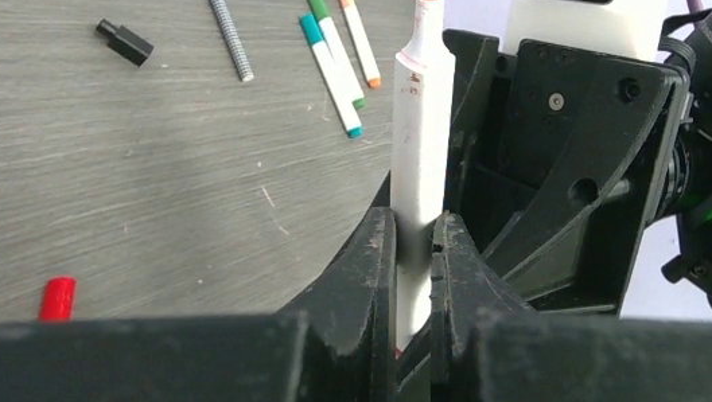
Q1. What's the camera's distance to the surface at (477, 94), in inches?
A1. 7.9in.

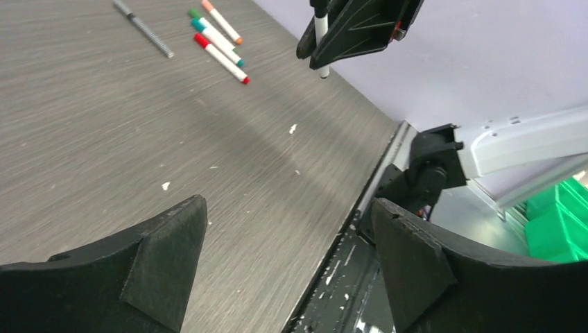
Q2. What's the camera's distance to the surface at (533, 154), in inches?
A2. 13.6in.

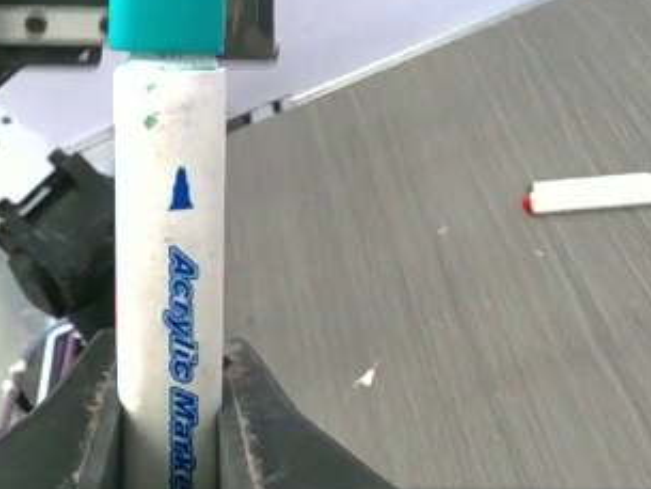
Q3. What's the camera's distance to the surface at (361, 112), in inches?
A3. 29.9in.

